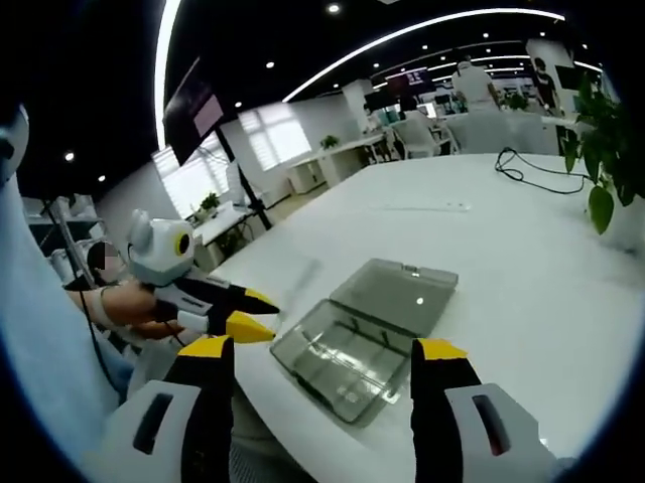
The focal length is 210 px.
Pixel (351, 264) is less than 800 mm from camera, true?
yes

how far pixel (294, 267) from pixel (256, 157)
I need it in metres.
4.808 m

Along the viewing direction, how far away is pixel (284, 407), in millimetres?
218 mm

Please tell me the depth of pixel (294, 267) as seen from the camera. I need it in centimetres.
53.4 cm

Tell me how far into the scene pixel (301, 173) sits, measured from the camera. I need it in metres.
4.718 m

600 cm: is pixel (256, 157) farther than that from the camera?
no

